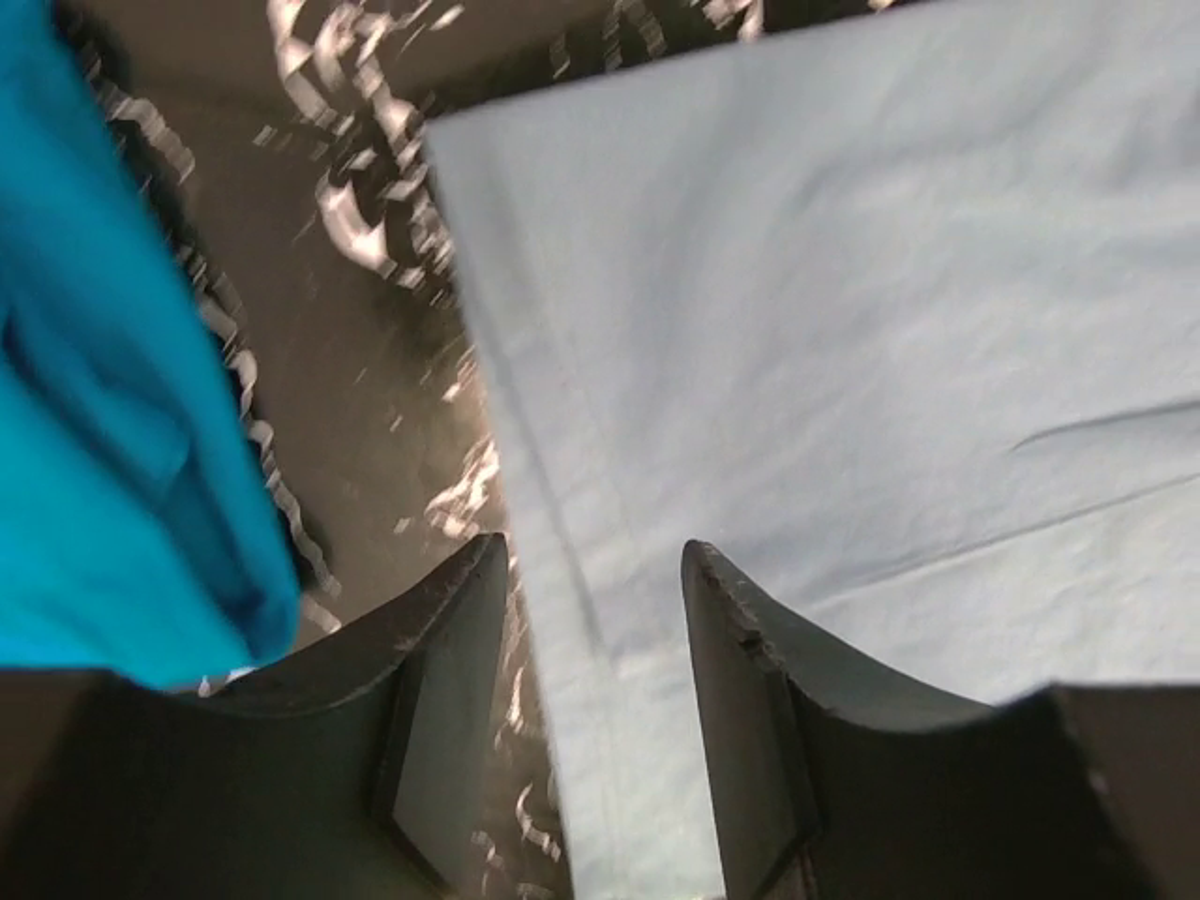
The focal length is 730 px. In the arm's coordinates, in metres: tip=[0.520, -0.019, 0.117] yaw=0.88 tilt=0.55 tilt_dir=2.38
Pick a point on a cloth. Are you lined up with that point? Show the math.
Cloth: at (831, 304)
Where the gripper would land: (582, 420)
Gap right in the image ~ 0.080 m
Gap up in the image ~ 0.039 m
Image right, in the arm's axes = (cos(yaw), sin(yaw)) = (cos(0.88), sin(0.88)) = (0.637, 0.771)
Image up, in the arm's axes = (-sin(yaw), cos(yaw)) = (-0.771, 0.637)
Move = gap right * image right + gap up * image up = 0.080 * (0.637, 0.771) + 0.039 * (-0.771, 0.637) = (0.021, 0.087) m
Target = tip + move = (0.520, -0.019) + (0.021, 0.087) = (0.541, 0.068) m
Length of the move = sqrt(0.021**2 + 0.087**2) = 0.089 m
Lined up (within 0.02 m)? 0.089 >= 0.02, so no
